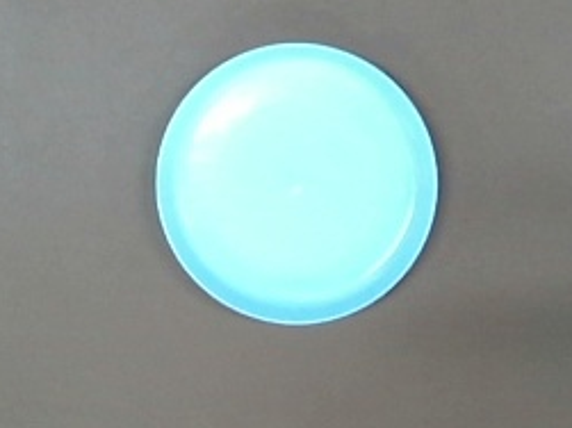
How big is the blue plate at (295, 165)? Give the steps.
Actual size ~ 18.6 cm
Edges: (297, 44), (297, 324)
Apparent size = 324 - 44 = 280 px
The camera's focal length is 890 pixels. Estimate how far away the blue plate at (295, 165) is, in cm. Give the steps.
Depth = focal length * actual size / apparent size = 890 * 18.6 / 280 = 59.1 cm
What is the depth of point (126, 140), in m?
0.601
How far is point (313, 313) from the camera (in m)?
0.596
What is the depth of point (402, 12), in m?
0.586
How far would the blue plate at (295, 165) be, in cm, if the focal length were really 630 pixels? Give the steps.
Depth = focal length * actual size / apparent size = 630 * 18.6 / 280 = 41.9 cm
